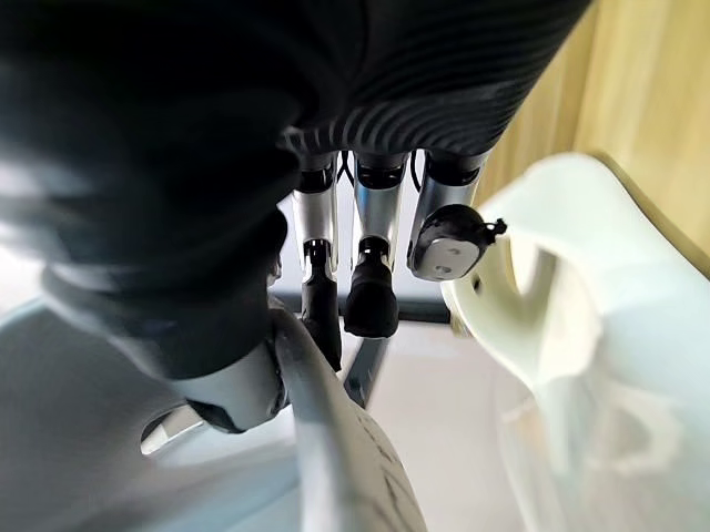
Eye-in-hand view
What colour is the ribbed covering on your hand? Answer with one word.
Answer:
Black
Let me know the depth of the point at (333, 477). Give it in m. Just the number.
Answer:
0.060
What's the distance from my viewpoint to the surface at (121, 297)? Give it in m. Just the number.
Answer:
0.052
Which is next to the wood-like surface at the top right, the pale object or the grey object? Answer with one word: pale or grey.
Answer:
Pale
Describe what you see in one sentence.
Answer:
My robotic hand, with dark coverings and metallic finger segments, is at the curved edge of a grey object, with a pale object with openings in it to the right and a wood-like surface behind that.
